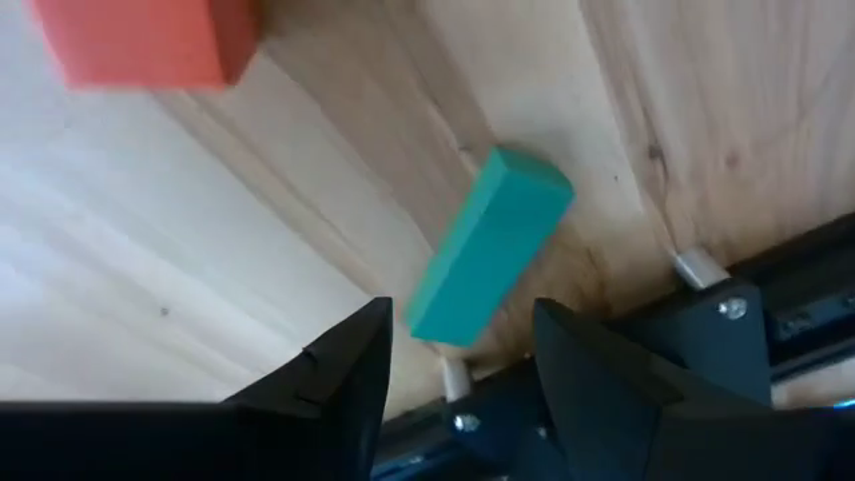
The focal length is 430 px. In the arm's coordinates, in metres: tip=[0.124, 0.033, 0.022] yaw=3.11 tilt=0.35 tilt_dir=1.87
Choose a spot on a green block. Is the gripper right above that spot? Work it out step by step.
Green block: at (486, 246)
Going straight down, the gripper lands at: (452, 247)
Error right in the picture ≈ 0.010 m
Error up in the picture ≈ 0.001 m
Picture right, in the arm's axes = (cos(yaw), sin(yaw)) = (cos(3.11), sin(3.11)) = (-1.000, 0.032)
Picture up, in the arm's axes = (-sin(yaw), cos(yaw)) = (-0.032, -1.000)
Move = error right × picture right + error up × picture up = 0.010 × (-1.000, 0.032) + 0.001 × (-0.032, -1.000) = (-0.010, -0.001) m
Target = tip + move = (0.124, 0.033) + (-0.010, -0.001) = (0.114, 0.032) m
Length of the move = √((-0.010)² + (-0.001)²) = 0.010 m
Lined up (within 0.02 m)? 0.010 < 0.02, so yes
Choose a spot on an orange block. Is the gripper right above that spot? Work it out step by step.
Orange block: at (139, 39)
Going straight down, the gripper lands at: (452, 247)
Error right in the picture ≈ -0.056 m
Error up in the picture ≈ 0.066 m
Picture right, in the arm's axes = (cos(yaw), sin(yaw)) = (cos(3.11), sin(3.11)) = (-1.000, 0.032)
Picture up, in the arm's axes = (-sin(yaw), cos(yaw)) = (-0.032, -1.000)
Move = error right × picture right + error up × picture up = -0.056 × (-1.000, 0.032) + 0.066 × (-0.032, -1.000) = (0.054, -0.068) m
Target = tip + move = (0.124, 0.033) + (0.054, -0.068) = (0.178, -0.035) m
Length of the move = √(0.054² + (-0.068)²) = 0.087 m
Lined up (within 0.02 m)? 0.087 ≥ 0.02, so no
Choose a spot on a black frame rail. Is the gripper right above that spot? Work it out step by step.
Black frame rail: at (748, 333)
Going straight down, the gripper lands at: (452, 247)
Error right in the picture ≈ 0.110 m
Error up in the picture ≈ -0.043 m
Picture right, in the arm's axes = (cos(yaw), sin(yaw)) = (cos(3.11), sin(3.11)) = (-1.000, 0.032)
Picture up, in the arm's axes = (-sin(yaw), cos(yaw)) = (-0.032, -1.000)
Move = error right × picture right + error up × picture up = 0.110 × (-1.000, 0.032) + (-0.043) × (-0.032, -1.000) = (-0.109, 0.047) m
Target = tip + move = (0.124, 0.033) + (-0.109, 0.047) = (0.015, 0.080) m
Length of the move = √((-0.109)² + 0.047²) = 0.119 m
Lined up (within 0.02 m)? 0.119 ≥ 0.02, so no
